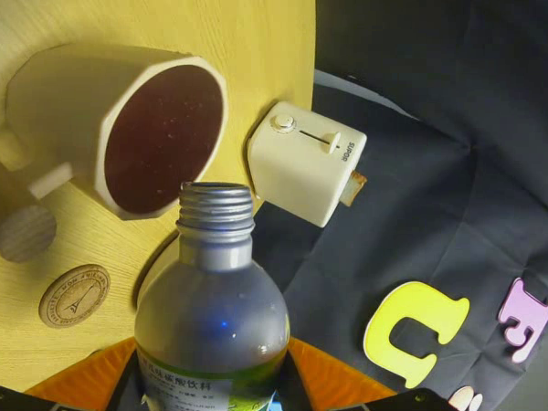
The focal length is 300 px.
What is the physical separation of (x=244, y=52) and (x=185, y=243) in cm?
33.4

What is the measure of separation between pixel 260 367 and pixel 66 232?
0.672 feet

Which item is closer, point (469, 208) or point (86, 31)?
point (86, 31)

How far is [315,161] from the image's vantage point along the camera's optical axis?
1.383 feet

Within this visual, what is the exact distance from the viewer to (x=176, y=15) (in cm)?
20.1

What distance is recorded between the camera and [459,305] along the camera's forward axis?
691 mm

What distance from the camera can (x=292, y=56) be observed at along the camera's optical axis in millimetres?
470

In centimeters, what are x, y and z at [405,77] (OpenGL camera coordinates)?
(39.4, 41.8, -72.9)

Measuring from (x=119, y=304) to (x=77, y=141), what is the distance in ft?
1.05

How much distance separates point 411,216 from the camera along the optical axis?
30.28 inches

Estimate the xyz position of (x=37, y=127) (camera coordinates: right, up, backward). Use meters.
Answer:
(-0.099, 0.042, -0.096)

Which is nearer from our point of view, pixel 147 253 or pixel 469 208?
pixel 147 253

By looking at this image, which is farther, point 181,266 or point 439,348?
point 439,348

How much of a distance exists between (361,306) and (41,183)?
0.74 m

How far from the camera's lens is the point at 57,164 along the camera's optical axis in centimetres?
8.8

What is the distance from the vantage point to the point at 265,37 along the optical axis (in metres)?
0.36

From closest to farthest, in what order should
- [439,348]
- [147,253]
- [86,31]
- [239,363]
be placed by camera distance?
[239,363], [86,31], [147,253], [439,348]

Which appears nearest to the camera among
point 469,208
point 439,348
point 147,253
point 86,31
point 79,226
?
point 86,31

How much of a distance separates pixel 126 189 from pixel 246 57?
30.1 cm

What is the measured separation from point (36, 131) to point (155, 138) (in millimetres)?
68

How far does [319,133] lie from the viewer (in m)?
0.43

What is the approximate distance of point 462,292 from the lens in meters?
0.70

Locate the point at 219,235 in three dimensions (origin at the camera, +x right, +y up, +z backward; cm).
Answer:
(-1.8, -1.1, -9.6)
